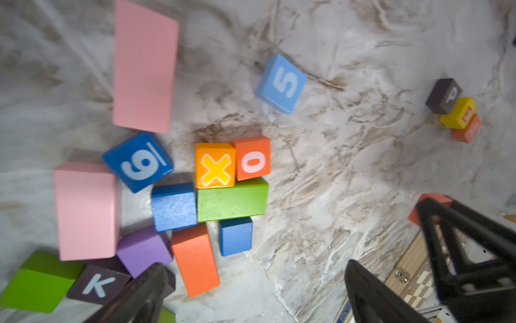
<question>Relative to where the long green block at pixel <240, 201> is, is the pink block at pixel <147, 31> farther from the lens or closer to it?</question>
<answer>closer</answer>
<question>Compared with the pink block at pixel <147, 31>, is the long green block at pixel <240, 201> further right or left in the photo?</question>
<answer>right</answer>
